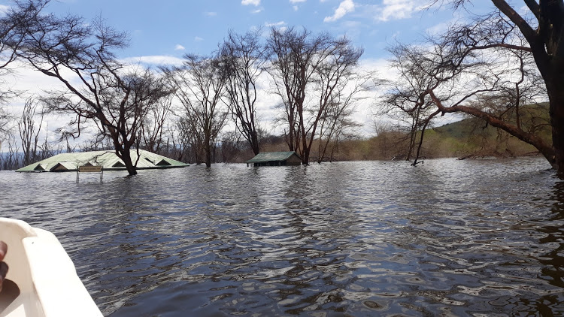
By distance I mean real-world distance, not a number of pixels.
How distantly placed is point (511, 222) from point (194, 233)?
5574 millimetres

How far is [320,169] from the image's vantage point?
29.4 m

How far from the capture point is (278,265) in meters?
4.12

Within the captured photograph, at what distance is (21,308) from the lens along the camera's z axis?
61.7 inches

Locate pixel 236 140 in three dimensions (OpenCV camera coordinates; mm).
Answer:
(-9802, -3807, 72500)

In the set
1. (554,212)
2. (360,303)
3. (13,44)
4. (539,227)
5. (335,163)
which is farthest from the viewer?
(335,163)

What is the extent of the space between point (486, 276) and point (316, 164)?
3944 cm

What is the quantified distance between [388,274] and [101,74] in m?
25.8

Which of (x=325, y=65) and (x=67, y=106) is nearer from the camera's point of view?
(x=67, y=106)

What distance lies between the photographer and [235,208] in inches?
344

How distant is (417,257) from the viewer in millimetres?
4234

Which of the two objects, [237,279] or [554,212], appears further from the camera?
[554,212]

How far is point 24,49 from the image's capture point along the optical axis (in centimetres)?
2034

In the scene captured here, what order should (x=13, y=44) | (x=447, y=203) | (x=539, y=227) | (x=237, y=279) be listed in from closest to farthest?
(x=237, y=279) → (x=539, y=227) → (x=447, y=203) → (x=13, y=44)

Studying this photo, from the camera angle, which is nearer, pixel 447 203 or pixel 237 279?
pixel 237 279

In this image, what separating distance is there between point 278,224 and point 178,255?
2.35 m

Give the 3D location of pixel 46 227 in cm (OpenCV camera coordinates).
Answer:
(-474, 138, 677)

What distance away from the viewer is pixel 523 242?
15.3 ft

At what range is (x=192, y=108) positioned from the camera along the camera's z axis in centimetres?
4978

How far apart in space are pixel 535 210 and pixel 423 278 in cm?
501

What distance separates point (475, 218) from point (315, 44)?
3427 cm

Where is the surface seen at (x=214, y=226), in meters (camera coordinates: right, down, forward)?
(-1.31, 1.32, 6.53)

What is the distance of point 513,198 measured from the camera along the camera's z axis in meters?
8.59
